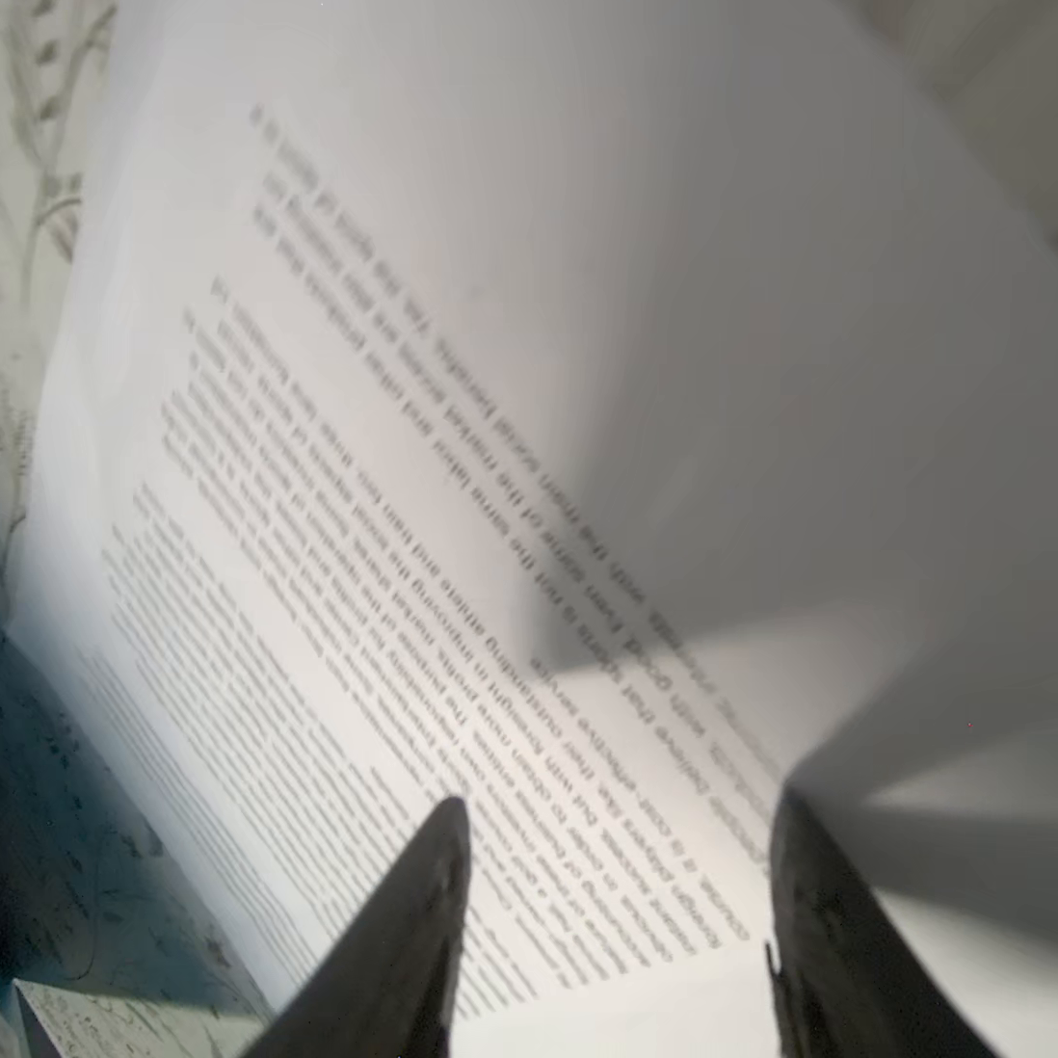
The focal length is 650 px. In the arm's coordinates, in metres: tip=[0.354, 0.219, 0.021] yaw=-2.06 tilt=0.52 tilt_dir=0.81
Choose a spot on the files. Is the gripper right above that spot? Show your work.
Files: at (533, 404)
Going straight down, the gripper lands at: (658, 769)
Error right in the image ~ -0.020 m
Error up in the image ~ 0.055 m
Image right, in the arm's axes = (cos(yaw), sin(yaw)) = (cos(-2.06), sin(-2.06)) = (-0.470, -0.883)
Image up, in the arm's axes = (-sin(yaw), cos(yaw)) = (0.883, -0.470)
Move = error right * image right + error up * image up = -0.020 * (-0.470, -0.883) + 0.055 * (0.883, -0.470) = (0.058, -0.008) m
Goal = tip + move = (0.354, 0.219) + (0.058, -0.008) = (0.412, 0.211) m
Distance to move = sqrt(0.058**2 + (-0.008)**2) = 0.059 m
Lined up (within 0.02 m)? 0.059 >= 0.02, so no
